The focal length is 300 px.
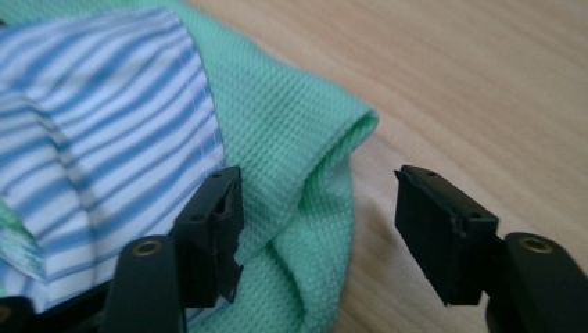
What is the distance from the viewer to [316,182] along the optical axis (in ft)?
0.289

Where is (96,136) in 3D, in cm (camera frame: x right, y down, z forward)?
(-5.8, -0.9, 8.9)

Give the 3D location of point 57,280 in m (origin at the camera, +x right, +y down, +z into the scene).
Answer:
(-0.054, 0.026, 0.068)

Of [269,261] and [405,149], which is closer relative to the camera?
[269,261]

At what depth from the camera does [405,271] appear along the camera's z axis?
0.108 meters

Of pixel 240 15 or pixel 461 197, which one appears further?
pixel 240 15

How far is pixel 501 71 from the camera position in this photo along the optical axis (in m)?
0.145

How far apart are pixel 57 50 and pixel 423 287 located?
16.0 cm

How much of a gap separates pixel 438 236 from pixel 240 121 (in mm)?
63

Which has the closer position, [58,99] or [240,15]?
[58,99]

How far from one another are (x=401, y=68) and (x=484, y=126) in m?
0.045

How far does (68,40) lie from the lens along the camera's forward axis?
4.50 inches

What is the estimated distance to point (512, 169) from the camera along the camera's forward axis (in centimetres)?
12.6

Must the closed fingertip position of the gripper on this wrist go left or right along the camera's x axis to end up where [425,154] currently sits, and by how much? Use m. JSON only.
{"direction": "right", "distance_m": 0.046}

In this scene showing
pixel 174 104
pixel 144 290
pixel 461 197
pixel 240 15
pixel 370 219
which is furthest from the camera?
pixel 240 15

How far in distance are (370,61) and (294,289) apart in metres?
0.110

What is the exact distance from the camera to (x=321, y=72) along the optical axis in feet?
0.459

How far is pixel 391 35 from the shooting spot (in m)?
0.151

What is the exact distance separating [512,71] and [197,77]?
147 mm

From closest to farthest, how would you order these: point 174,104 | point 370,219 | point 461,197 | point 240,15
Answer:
point 461,197 < point 174,104 < point 370,219 < point 240,15

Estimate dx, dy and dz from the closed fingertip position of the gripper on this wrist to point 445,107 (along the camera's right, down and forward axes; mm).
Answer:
(60, -33, 24)

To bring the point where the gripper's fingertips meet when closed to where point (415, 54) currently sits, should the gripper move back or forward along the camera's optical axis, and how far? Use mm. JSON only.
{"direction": "forward", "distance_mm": 35}

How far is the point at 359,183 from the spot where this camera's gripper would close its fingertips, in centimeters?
1.9

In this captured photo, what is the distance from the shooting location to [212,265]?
0.212 feet

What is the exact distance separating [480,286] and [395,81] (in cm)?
9.8

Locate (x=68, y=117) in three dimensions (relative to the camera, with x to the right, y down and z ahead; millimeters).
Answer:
(-68, -15, 90)

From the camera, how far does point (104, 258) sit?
0.073 m
